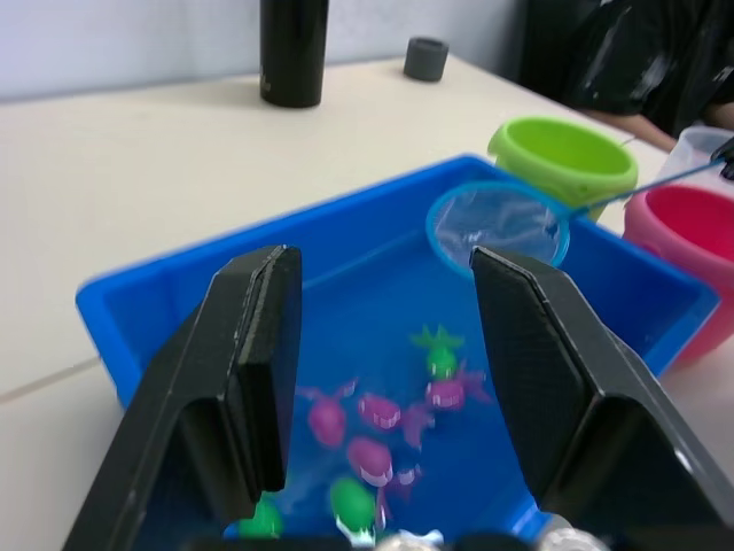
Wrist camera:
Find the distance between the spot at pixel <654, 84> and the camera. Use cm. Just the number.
92.9
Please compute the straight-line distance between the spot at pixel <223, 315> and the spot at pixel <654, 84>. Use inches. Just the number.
44.5
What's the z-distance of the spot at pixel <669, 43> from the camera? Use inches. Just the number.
35.6
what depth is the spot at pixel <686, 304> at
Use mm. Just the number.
272
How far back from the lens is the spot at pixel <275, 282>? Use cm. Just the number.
7.1
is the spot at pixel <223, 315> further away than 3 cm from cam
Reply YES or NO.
YES.
